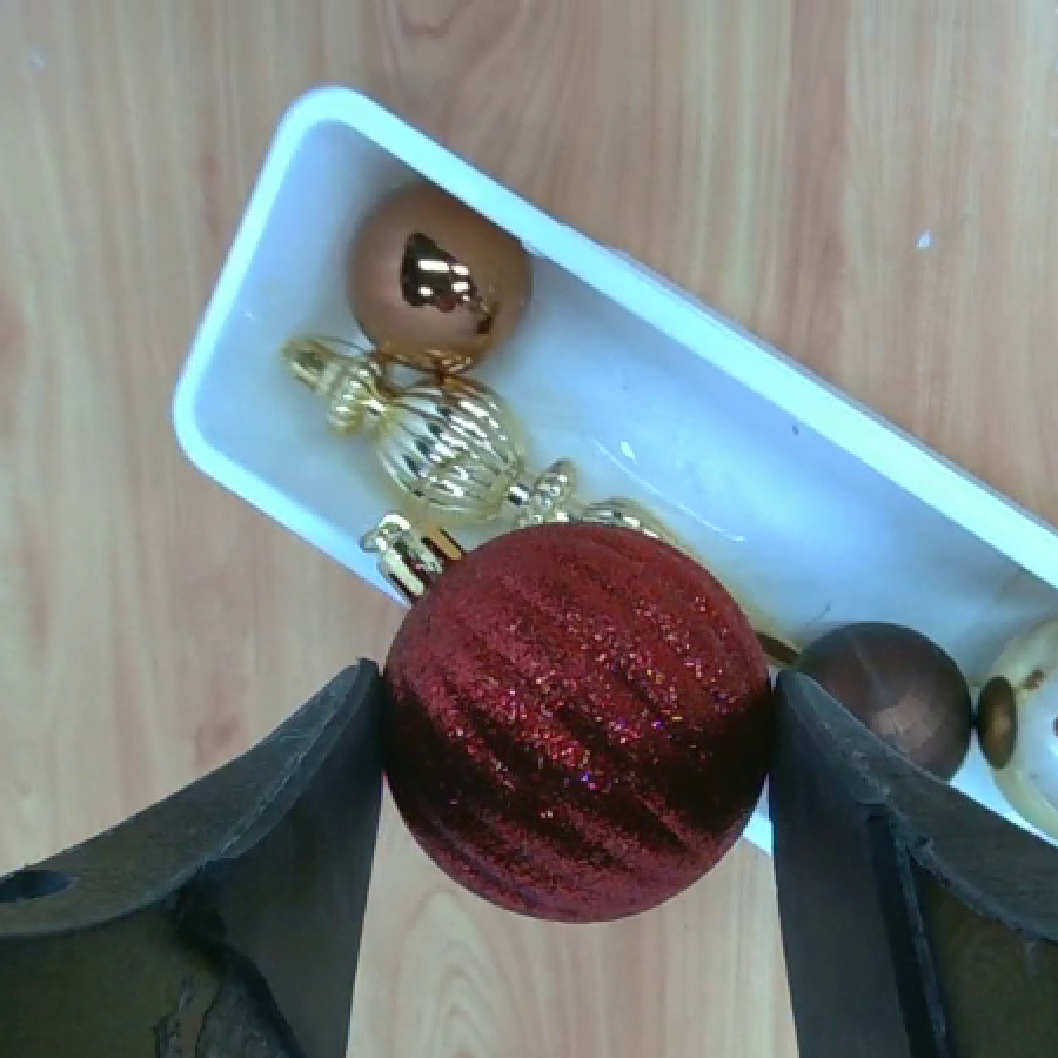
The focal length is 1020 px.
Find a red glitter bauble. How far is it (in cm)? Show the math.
Pixel: (574, 668)
Edges: (579, 523), (579, 920)
Span in the image = 920 - 523 = 397 px
Physical span ~ 5.3 cm
Distance from the camera = focal length * physical span / span in the image = 1020 * 5.3 / 397 = 13.6 cm
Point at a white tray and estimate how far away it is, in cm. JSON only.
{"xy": [831, 518], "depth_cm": 27.4}
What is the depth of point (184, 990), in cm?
6.6
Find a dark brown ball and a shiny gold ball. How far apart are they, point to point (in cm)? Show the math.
Dark brown ball: pixel (885, 671), depth ~ 24.7 cm
Shiny gold ball: pixel (436, 264), depth ~ 24.4 cm
Difference across the image ~ 14.6 cm
Depth difference = 24.7 - 24.4 = 0.3 cm
Total distance = sqrt(difference across the image**2 + depth difference**2) = sqrt(14.6**2 + 0.3**2) = 14.6 cm
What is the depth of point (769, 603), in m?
0.28
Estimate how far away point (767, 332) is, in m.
0.27
